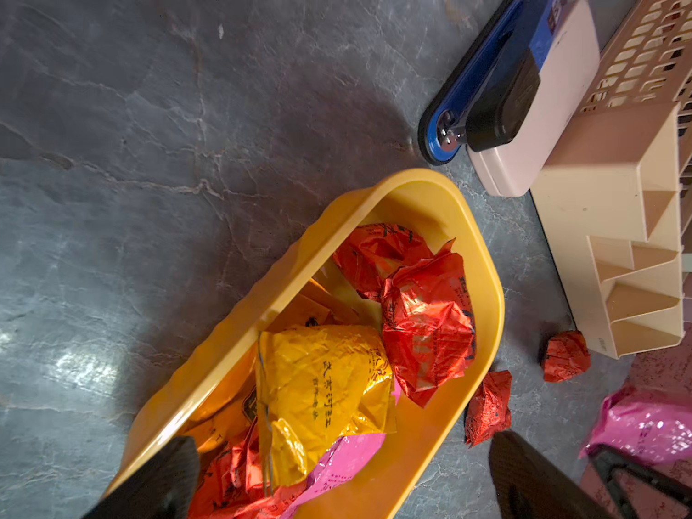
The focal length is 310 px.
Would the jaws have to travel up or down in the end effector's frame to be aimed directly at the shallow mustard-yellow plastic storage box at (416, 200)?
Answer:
up
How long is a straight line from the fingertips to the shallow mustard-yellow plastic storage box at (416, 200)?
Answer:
5.6 inches
